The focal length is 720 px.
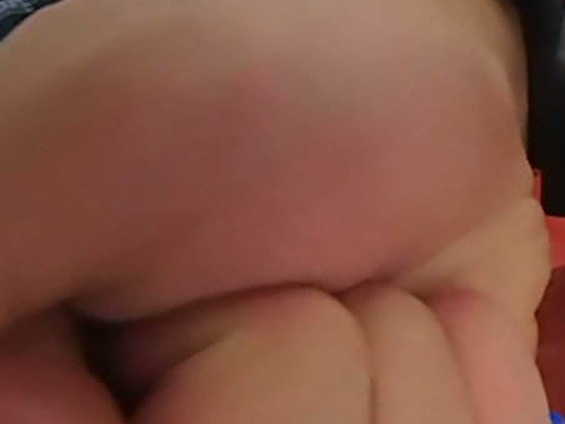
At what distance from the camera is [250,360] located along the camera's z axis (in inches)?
2.54

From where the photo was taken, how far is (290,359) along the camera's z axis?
65 mm

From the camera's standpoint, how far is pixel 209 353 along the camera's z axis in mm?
66

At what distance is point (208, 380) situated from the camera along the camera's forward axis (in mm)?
64

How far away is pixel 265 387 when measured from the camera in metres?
0.06
